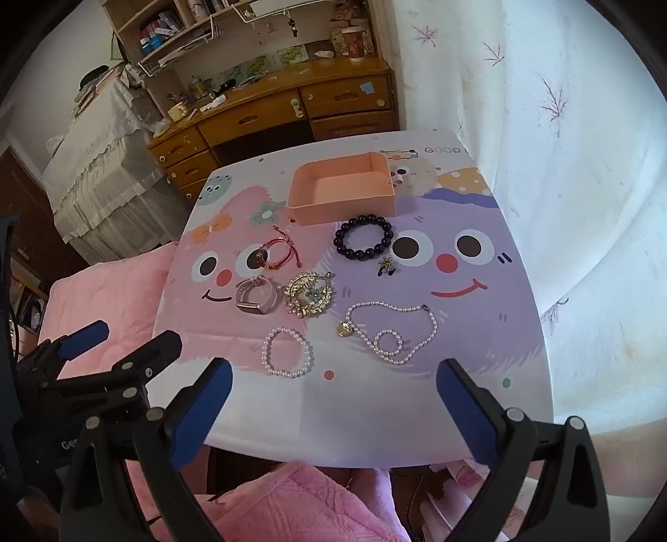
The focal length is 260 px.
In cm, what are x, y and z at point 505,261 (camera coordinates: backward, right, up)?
(-32.3, 25.8, 4.0)

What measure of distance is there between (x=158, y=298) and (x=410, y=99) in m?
0.902

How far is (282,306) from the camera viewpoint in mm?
370

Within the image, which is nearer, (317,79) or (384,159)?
(384,159)

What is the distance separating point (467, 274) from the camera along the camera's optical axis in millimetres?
328

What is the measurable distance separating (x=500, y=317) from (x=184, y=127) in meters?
1.299

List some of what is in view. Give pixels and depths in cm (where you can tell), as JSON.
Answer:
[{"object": "black bead bracelet", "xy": [364, 242]}, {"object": "empty pink box", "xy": [342, 194]}, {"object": "pearl necklace", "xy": [392, 334]}, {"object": "pink watch band", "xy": [255, 297]}, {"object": "small earring", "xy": [387, 266], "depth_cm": 35.6}, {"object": "gold brooch", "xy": [309, 294], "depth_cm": 36.4}]

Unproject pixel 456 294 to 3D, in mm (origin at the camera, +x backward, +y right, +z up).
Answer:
(-319, 165, -10)

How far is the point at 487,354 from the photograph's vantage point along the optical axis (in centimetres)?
27.3

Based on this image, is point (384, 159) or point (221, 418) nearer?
point (221, 418)

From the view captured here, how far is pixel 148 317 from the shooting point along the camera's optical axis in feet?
2.007

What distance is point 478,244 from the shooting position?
1.132ft

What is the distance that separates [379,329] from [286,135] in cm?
103.7

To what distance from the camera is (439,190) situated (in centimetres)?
40.9

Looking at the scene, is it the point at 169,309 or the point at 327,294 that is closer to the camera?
the point at 327,294

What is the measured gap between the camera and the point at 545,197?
21.9cm

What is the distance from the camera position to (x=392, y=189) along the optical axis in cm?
37.2

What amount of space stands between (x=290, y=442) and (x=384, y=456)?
119mm
